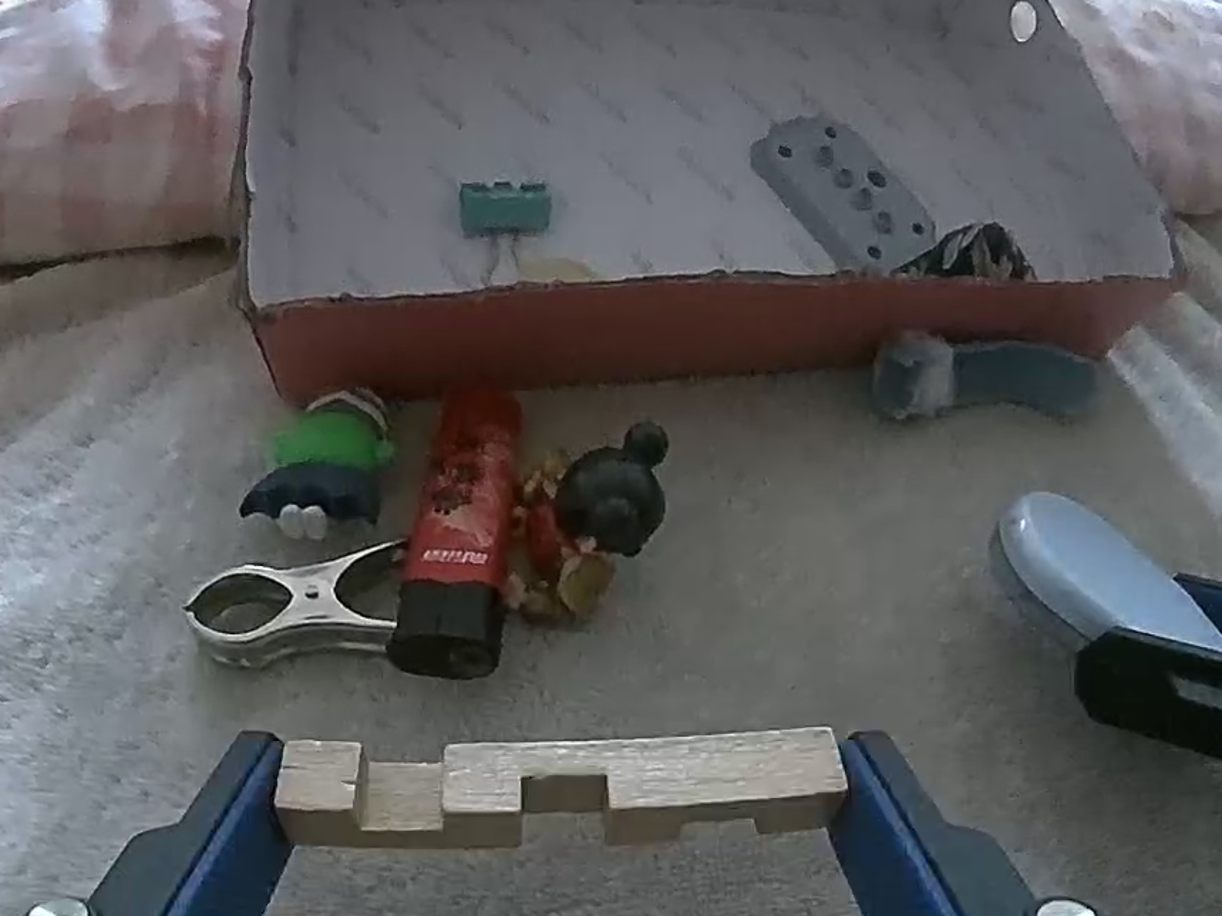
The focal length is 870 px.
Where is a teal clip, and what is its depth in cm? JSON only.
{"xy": [505, 209], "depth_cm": 23.7}
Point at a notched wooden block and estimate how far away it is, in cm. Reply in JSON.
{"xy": [555, 790], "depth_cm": 10.9}
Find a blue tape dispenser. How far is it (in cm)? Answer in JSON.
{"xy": [1074, 569], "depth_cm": 15.1}
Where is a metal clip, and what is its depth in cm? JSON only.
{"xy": [289, 605], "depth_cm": 17.0}
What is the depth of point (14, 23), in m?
0.240
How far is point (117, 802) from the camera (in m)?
0.144
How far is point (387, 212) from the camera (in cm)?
24.1
